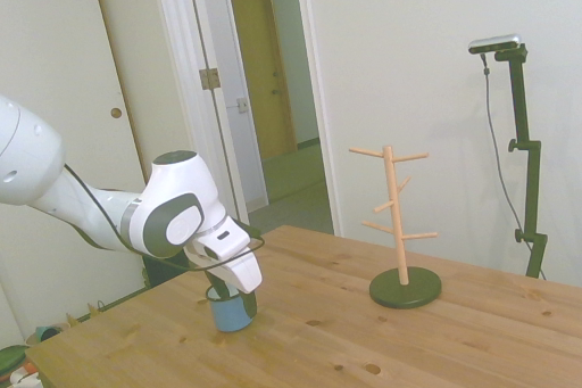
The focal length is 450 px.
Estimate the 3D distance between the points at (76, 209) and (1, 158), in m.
0.217
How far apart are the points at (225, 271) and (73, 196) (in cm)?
26.8
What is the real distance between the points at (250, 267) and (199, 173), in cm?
18.2
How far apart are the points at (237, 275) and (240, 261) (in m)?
0.025
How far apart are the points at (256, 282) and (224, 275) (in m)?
0.069
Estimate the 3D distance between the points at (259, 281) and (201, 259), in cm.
13.7
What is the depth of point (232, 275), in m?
0.782
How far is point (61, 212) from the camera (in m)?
0.639
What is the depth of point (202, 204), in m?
0.733
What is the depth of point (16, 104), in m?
0.485
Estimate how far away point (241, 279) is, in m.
0.758
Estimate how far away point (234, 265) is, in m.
0.750
